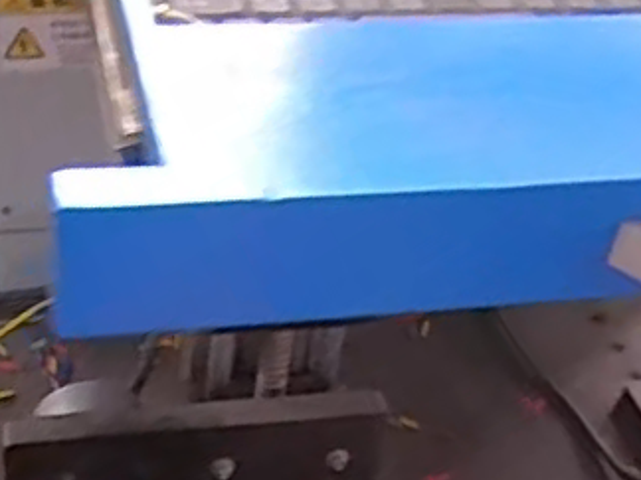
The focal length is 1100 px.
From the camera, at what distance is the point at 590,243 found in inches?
13.78

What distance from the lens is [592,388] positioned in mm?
778

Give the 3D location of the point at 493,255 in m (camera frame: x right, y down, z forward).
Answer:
(0.053, 0.004, 0.350)

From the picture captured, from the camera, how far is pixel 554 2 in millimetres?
468

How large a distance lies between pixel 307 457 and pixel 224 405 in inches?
2.10

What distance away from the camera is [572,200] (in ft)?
1.127

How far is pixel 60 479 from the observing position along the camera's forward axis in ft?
1.773

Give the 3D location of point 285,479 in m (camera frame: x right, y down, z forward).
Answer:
(-0.019, 0.123, 0.592)

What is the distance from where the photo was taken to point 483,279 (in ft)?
1.156

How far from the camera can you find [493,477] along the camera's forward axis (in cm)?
73.0

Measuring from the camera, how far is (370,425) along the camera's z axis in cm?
60.1

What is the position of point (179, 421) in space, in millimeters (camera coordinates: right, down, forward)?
(-70, 89, 554)

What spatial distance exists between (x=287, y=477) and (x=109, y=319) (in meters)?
0.292

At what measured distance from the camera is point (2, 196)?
0.702m
